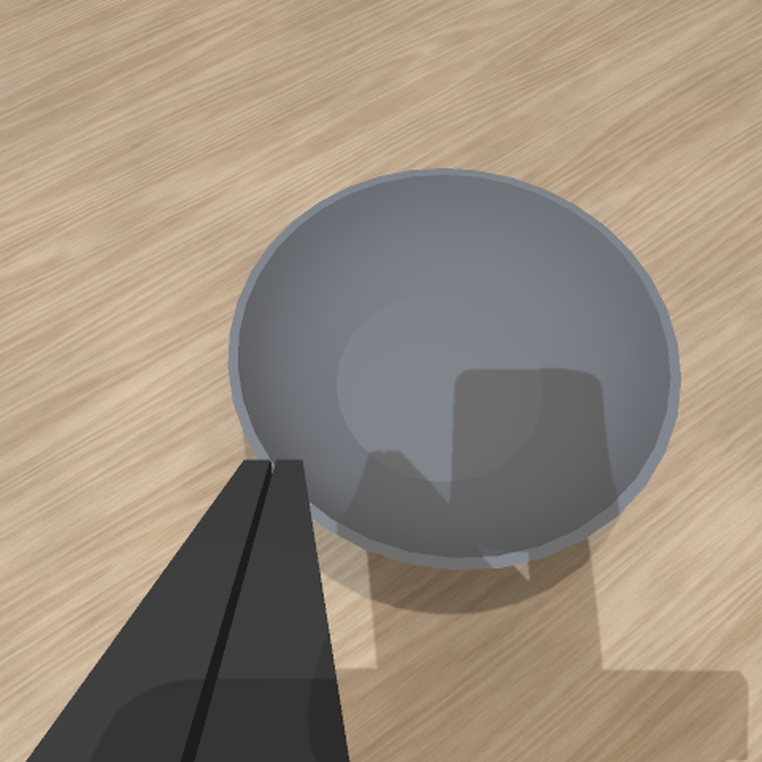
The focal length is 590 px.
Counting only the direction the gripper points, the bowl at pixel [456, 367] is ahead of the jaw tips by 4.5 inches.
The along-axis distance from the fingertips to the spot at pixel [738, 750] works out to 1.2 inches.
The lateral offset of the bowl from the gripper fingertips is 2.1 inches right.
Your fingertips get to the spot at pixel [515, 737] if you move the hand 2.4 inches right, 4.0 inches down and 1.4 inches forward.
